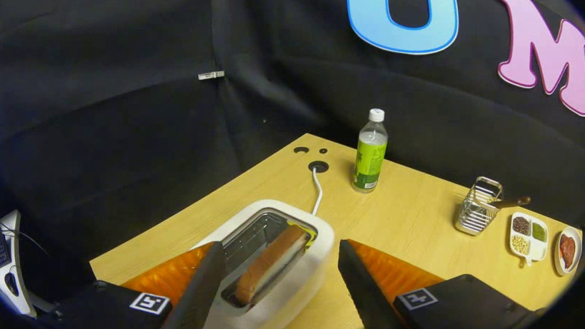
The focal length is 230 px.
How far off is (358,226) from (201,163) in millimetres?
670

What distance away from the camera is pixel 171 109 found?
2.307 feet

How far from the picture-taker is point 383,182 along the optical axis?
584mm

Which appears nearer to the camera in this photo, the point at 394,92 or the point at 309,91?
the point at 394,92

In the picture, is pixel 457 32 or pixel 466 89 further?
pixel 466 89

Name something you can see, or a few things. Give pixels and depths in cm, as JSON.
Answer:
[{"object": "white toaster", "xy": [277, 286], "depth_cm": 19.4}]

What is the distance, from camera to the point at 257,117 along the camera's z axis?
922 mm

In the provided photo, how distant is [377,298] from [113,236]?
3.061 feet

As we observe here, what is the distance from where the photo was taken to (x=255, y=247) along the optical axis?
0.799 ft

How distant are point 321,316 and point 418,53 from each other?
682 millimetres

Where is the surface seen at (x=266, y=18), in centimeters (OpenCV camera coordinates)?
(-8.4, -57.4, 65.7)

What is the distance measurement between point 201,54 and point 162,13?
0.23m

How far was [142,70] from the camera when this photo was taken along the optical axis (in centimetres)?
56.3

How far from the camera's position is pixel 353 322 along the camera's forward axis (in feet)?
0.90

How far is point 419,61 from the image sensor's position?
487mm

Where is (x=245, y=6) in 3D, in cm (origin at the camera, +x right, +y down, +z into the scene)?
(-16.6, -65.5, 64.9)

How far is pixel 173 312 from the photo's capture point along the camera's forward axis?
0.07m

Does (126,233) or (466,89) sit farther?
(126,233)
